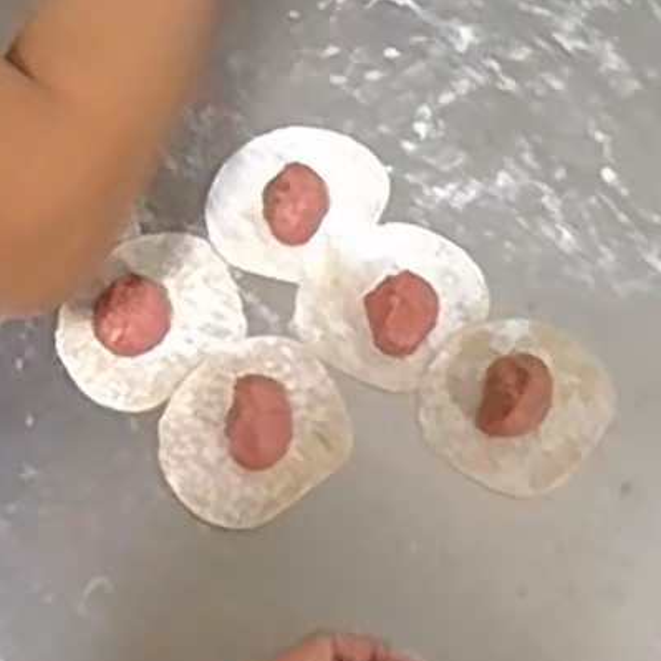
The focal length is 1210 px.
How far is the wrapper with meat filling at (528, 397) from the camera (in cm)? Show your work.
Opposite edges: (417, 408), (615, 408)
True size ≈ 9.0 cm
Size in the image = 615 - 417 = 198 px
Distance from the camera = focal length · true size / size in the image = 1210 · 9.0 / 198 = 55.0 cm
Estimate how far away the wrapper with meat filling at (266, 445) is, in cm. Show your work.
Opposite edges: (172, 493), (328, 370)
True size ≈ 8.9 cm
Size in the image = √((328 - 172)² + (493 - 370)²) = 199 px
Distance from the camera = focal length · true size / size in the image = 1210 · 8.9 / 199 = 54.1 cm
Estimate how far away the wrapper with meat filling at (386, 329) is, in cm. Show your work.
Opposite edges: (449, 240), (327, 363)
True size ≈ 8.2 cm
Size in the image = √((449 - 327)² + (363 - 240)²) = 173 px
Distance from the camera = focal length · true size / size in the image = 1210 · 8.2 / 173 = 57.4 cm
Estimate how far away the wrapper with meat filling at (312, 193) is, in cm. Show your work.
Opposite edges: (205, 204), (387, 204)
True size ≈ 8.9 cm
Size in the image = 387 - 205 = 182 px
Distance from the camera = focal length · true size / size in the image = 1210 · 8.9 / 182 = 59.2 cm
